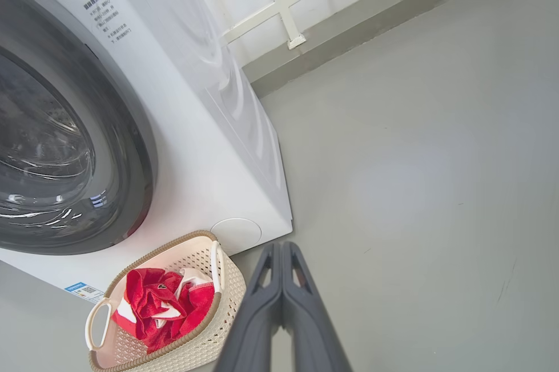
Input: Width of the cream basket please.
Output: 11.5 inches
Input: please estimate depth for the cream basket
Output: 22.0 inches
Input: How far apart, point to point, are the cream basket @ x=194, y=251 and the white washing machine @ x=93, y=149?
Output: 10.4 inches
